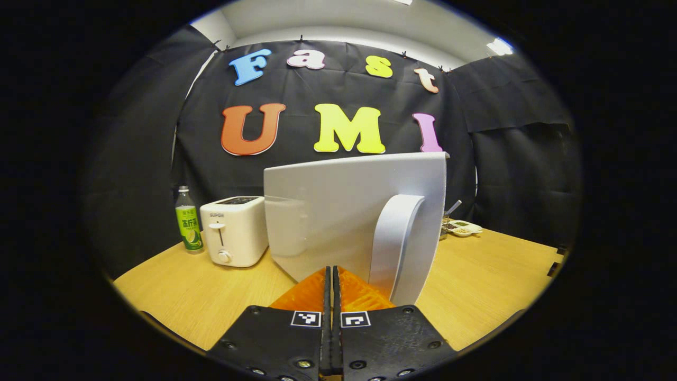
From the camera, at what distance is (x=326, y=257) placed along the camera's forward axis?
0.621 feet

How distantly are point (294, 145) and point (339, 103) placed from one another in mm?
329

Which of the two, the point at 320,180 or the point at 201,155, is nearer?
the point at 320,180

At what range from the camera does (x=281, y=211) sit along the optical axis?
266mm

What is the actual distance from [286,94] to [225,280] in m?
0.854

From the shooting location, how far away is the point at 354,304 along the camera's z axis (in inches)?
3.28

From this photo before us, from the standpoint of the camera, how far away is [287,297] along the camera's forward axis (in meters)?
0.090

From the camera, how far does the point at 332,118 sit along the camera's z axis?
71.8cm

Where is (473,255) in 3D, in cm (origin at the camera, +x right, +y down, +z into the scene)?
(37.4, 19.5, 31.8)

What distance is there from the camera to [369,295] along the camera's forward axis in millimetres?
93

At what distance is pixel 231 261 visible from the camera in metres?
0.286

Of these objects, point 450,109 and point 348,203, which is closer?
point 348,203

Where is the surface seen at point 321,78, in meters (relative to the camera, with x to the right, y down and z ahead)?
(-0.077, -0.691, 0.697)

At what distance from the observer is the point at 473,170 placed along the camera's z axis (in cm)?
82.1

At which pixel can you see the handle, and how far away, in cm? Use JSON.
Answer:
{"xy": [394, 248], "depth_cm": 10.8}

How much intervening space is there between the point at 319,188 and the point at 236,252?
0.260 meters

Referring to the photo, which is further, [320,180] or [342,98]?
[342,98]

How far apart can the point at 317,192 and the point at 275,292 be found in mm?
219
